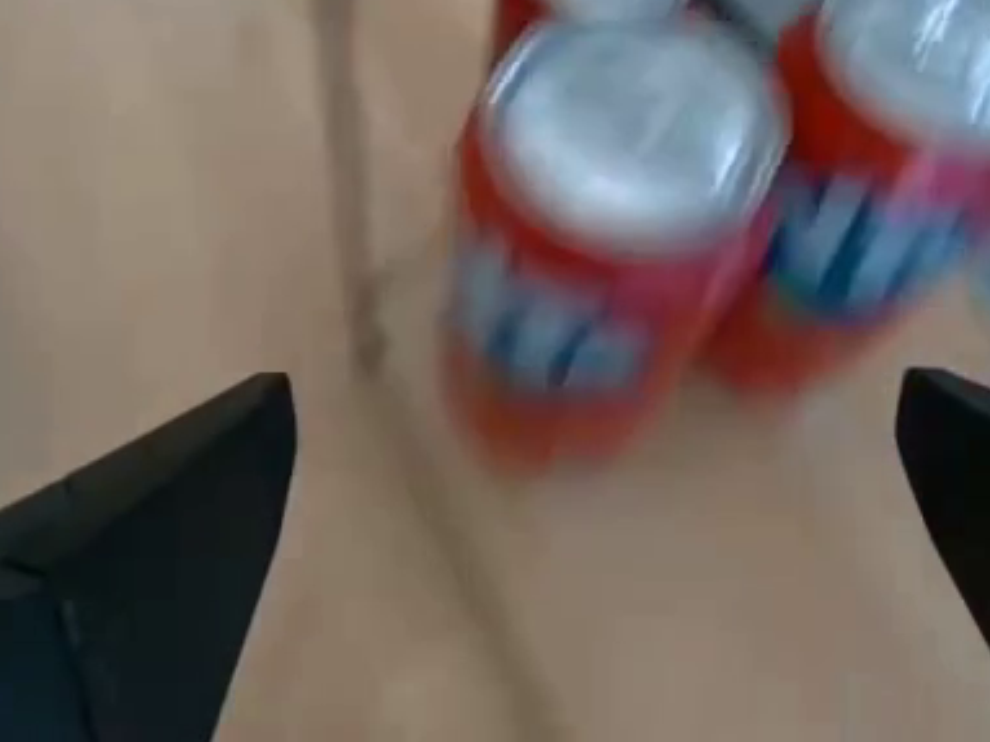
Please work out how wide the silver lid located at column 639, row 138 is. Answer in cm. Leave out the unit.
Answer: 5.6
